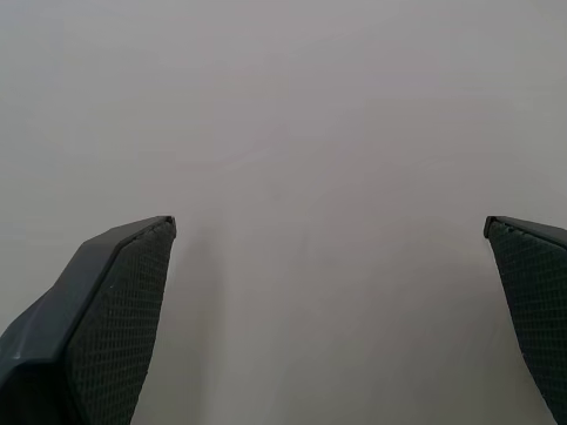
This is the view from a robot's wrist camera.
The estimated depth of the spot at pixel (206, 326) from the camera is 10.4 cm.
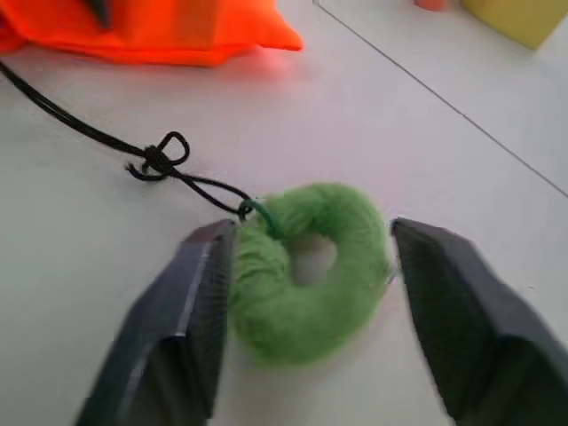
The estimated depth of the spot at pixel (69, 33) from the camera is 16.5 cm.
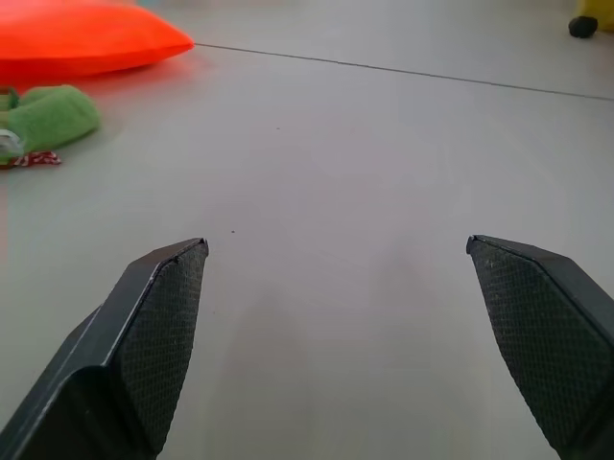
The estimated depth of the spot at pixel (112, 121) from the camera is 22.7 cm.
